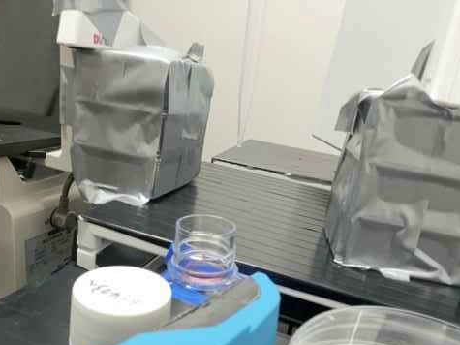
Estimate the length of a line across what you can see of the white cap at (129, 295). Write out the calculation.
Real span ≈ 4.1 cm
Endpoints: (68, 327), (163, 279)
Apparent span = √((163 − 68)² + (327 − 279)²) = 106 px
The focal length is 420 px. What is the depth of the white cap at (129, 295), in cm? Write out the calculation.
Depth = focal length × real span / apparent span = 420 × 4.1 / 106 = 16.2 cm
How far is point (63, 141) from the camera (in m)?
0.391
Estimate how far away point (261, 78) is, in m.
1.093
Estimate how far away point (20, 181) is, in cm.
41.7
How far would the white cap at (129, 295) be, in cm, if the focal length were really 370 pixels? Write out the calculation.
Depth = focal length × real span / apparent span = 370 × 4.1 / 106 = 14.3 cm
